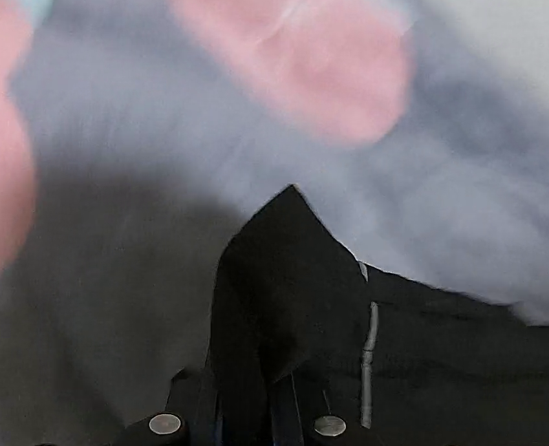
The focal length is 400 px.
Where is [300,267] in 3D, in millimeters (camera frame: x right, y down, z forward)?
(9, 15, 135)

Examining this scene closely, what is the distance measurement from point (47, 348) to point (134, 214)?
0.233 ft

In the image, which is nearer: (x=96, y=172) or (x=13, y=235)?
(x=13, y=235)

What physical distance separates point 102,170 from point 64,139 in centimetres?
2.6

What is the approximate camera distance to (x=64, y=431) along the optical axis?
4.95 inches

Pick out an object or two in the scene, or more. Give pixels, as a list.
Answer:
- black garment [486,382]

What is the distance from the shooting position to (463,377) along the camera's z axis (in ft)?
0.691

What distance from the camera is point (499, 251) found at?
0.986ft

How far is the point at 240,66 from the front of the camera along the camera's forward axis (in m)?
0.238

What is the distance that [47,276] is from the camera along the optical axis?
0.145m

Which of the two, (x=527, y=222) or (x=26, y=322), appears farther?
(x=527, y=222)

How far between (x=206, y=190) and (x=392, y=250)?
0.410ft

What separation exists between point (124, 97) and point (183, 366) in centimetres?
13.6

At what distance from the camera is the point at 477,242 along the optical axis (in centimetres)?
29.1

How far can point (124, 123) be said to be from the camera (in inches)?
7.28

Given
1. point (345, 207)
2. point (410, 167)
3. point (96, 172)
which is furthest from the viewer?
point (410, 167)

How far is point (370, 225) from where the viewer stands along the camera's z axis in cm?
24.5

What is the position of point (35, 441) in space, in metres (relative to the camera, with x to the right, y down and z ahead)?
(-0.093, 0.085, 0.118)
